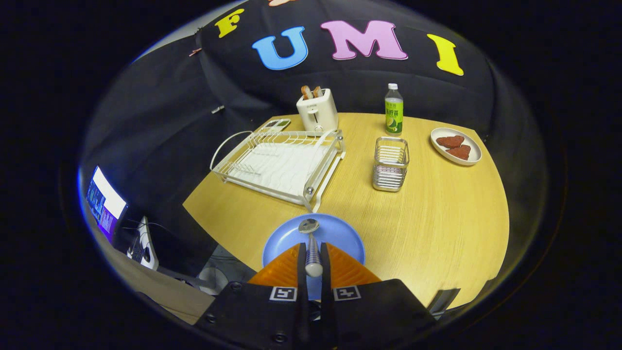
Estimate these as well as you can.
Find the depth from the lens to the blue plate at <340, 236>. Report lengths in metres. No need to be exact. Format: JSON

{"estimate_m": 0.28}

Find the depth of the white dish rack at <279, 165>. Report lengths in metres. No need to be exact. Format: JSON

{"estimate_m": 0.51}

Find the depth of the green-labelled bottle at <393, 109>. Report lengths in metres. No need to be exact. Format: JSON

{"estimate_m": 0.42}

